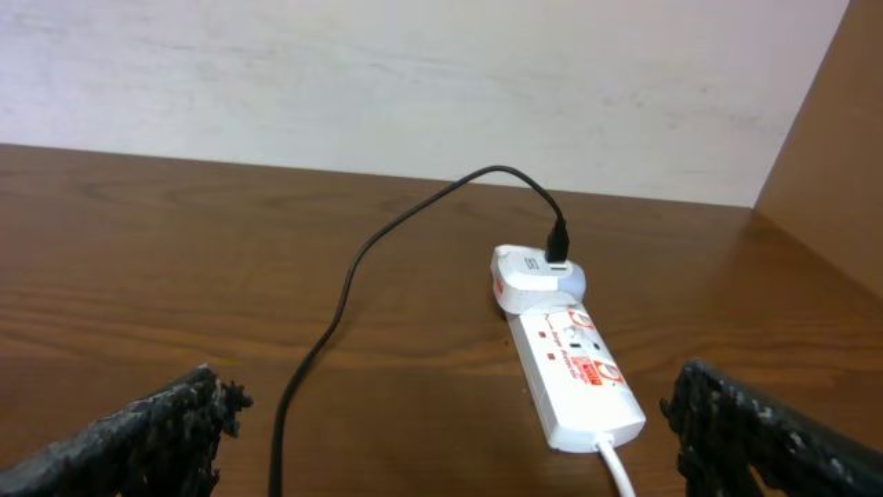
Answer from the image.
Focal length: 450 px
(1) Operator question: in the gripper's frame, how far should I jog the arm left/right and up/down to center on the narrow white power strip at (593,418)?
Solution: Move 96 millimeters right and 140 millimeters down.
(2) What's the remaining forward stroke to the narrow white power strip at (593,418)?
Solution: Estimated 136 millimeters.
